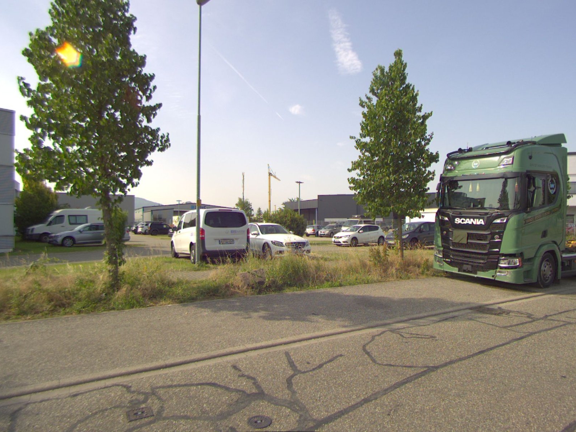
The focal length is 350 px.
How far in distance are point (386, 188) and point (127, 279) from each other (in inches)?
290

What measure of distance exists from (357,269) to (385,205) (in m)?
1.93

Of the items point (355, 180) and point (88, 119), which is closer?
point (88, 119)

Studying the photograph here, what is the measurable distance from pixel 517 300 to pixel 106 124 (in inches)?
359

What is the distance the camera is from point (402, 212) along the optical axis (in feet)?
34.0

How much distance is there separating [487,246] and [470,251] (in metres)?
0.48

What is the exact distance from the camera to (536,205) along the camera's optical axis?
8.70 meters

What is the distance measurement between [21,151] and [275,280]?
225 inches

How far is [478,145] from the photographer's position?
33.6 feet

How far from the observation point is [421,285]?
336 inches

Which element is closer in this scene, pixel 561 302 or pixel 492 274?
pixel 561 302

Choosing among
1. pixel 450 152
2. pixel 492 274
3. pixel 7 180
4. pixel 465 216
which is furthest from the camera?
pixel 7 180

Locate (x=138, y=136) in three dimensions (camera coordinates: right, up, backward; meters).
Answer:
(-2.88, 1.46, -6.82)

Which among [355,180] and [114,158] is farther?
[355,180]

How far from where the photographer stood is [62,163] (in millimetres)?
6437

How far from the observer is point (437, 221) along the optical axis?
10113mm

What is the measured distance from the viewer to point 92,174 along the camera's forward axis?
6.87 metres

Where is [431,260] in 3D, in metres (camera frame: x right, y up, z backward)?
(4.17, -1.24, -10.30)

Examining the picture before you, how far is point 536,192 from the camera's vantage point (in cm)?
851

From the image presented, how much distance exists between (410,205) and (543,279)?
12.3 feet

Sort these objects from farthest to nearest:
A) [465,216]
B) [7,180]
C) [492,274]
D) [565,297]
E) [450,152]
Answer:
[7,180] → [450,152] → [465,216] → [492,274] → [565,297]

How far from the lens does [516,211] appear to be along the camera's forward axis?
8.45 m

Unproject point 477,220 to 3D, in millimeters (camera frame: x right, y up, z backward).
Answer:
(4821, -103, -9050)
